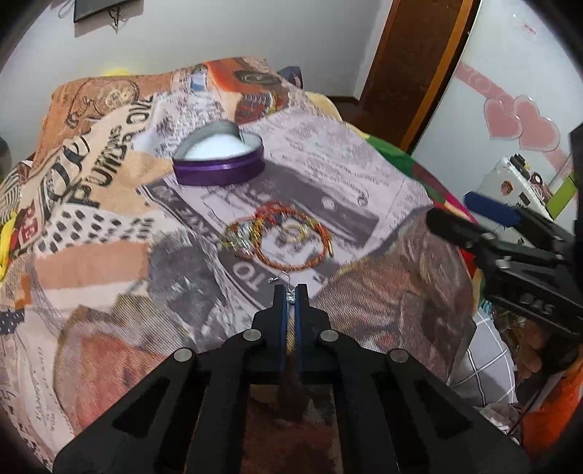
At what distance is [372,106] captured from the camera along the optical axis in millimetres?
1767

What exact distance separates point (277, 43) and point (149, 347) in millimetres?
1728

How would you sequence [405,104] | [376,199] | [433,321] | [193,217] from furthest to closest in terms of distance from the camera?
1. [405,104]
2. [376,199]
3. [193,217]
4. [433,321]

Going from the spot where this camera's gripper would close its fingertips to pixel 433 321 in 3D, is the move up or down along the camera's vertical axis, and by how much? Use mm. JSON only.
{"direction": "down", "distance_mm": 31}

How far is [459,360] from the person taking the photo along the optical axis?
0.124m

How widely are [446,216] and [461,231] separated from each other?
16 mm

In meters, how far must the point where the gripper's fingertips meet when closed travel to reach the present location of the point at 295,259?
0.040

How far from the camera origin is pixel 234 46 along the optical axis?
1008mm

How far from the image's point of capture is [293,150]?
27.6 cm

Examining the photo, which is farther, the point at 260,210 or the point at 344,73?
the point at 344,73

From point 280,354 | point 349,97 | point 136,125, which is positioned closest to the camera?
point 280,354

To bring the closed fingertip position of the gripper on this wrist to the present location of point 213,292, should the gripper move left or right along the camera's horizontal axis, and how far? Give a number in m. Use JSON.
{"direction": "left", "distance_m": 0.047}

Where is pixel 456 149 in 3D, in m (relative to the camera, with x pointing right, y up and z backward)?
(0.827, 0.431, -0.843)

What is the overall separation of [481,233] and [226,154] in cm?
24.2

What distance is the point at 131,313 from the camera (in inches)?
3.89

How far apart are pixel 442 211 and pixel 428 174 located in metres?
0.242

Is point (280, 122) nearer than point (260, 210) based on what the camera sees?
No

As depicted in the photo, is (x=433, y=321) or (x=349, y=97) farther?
(x=349, y=97)

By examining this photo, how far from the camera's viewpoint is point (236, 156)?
0.205 m

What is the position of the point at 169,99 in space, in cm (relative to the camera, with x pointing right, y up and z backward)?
(-20.2, 22.3, -27.9)

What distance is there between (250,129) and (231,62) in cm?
53.0

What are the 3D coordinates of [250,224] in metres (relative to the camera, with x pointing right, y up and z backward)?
(-0.036, 0.009, -0.188)

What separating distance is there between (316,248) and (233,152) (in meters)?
0.143

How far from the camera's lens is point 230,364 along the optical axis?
0.201 feet

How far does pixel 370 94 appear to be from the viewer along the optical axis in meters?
1.722

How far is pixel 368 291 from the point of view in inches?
5.81

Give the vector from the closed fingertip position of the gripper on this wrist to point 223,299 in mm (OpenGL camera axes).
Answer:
(-40, -4, 6)
